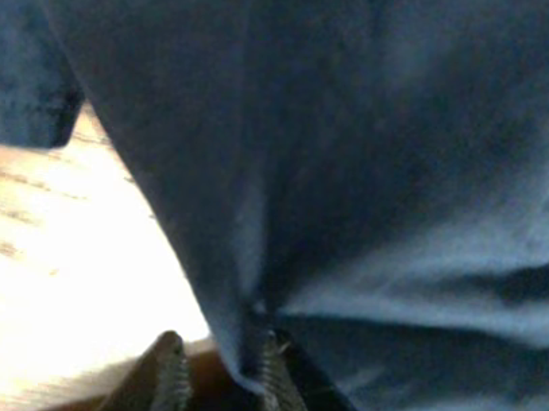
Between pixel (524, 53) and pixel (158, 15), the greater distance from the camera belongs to pixel (524, 53).
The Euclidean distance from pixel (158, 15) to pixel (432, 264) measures 12.1 cm.
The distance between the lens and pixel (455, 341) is 17.4 cm.
